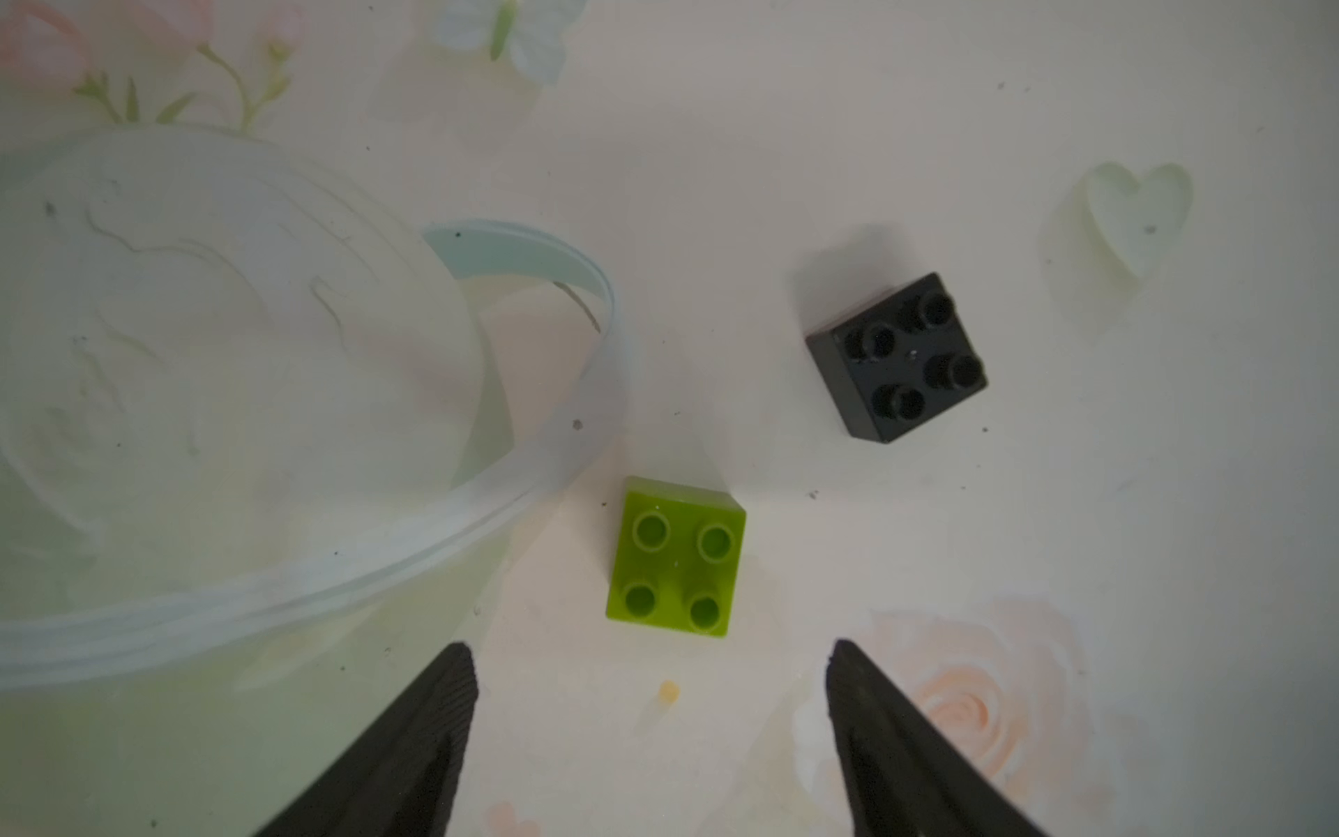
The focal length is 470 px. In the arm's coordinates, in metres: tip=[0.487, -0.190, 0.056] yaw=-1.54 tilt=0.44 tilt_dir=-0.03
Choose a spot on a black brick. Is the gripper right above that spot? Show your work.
Black brick: at (897, 356)
Spot straight below the gripper: (652, 607)
Gap right in the image ≈ 0.066 m
Gap up in the image ≈ 0.062 m
Image right, in the arm's axes = (cos(yaw), sin(yaw)) = (cos(-1.54), sin(-1.54)) = (0.031, -1.000)
Image up, in the arm's axes = (-sin(yaw), cos(yaw)) = (1.000, 0.031)
Move = gap right · image right + gap up · image up = 0.066 · (0.031, -1.000) + 0.062 · (1.000, 0.031) = (0.064, -0.064) m
New position = tip + move = (0.487, -0.190) + (0.064, -0.064) = (0.551, -0.254) m
Distance to move = √(0.064² + (-0.064)²) = 0.091 m
Lined up (within 0.02 m)? 0.091 ≥ 0.02, so no
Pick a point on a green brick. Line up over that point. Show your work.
Green brick: at (676, 557)
Spot straight below the gripper: (652, 607)
Gap right in the image ≈ 0.006 m
Gap up in the image ≈ 0.012 m
Image right, in the arm's axes = (cos(yaw), sin(yaw)) = (cos(-1.54), sin(-1.54)) = (0.031, -1.000)
Image up, in the arm's axes = (-sin(yaw), cos(yaw)) = (1.000, 0.031)
Move = gap right · image right + gap up · image up = 0.006 · (0.031, -1.000) + 0.012 · (1.000, 0.031) = (0.012, -0.006) m
New position = tip + move = (0.487, -0.190) + (0.012, -0.006) = (0.499, -0.196) m
Distance to move = √(0.012² + (-0.006)²) = 0.013 m
Lined up to begin with (within 0.02 m)? 0.013 < 0.02, so yes
